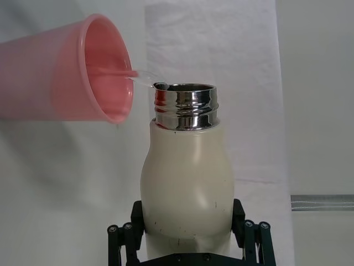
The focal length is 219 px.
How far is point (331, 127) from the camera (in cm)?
71.9
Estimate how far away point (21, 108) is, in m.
0.135
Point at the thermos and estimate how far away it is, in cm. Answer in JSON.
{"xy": [186, 183], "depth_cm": 13.5}
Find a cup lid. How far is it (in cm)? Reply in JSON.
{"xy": [72, 77], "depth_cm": 11.2}
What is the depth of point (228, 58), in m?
0.526
